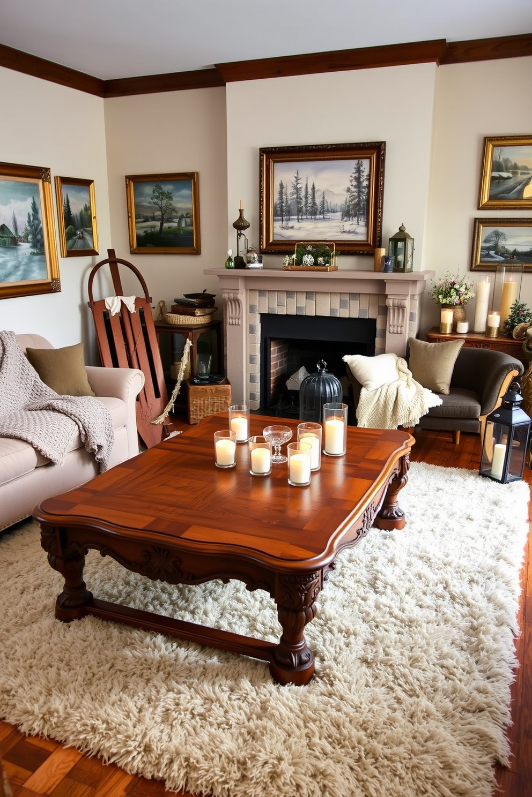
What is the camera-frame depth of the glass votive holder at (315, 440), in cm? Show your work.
Edges: (312, 422), (312, 471)
True size across the view ≈ 20.1 cm
Size in pixels = 471 - 422 = 49 px
Focal length ≈ 630 px
Depth = focal length × true size / size in pixels = 630 × 20.1 / 49 = 258.4 cm
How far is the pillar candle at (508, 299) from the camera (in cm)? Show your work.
Edges: (509, 280), (503, 323)
True size across the view ≈ 30.1 cm
Size in pixels = √((509 - 503)² + (323 - 280)²) = 43 px
Depth = focal length × true size / size in pixels = 630 × 30.1 / 43 = 441.0 cm
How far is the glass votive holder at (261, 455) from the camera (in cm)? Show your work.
Edges: (259, 435), (261, 476)
True size across the view ≈ 15.9 cm
Size in pixels = √((261 - 259)² + (476 - 435)²) = 41 px
Depth = focal length × true size / size in pixels = 630 × 15.9 / 41 = 244.3 cm
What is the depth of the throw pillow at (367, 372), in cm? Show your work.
Edges: (342, 359), (397, 358)
True size across the view ≈ 36.6 cm
Size in pixels = √((397 - 342)² + (359 - 358)²) = 55 px
Depth = focal length × true size / size in pixels = 630 × 36.6 / 55 = 419.2 cm
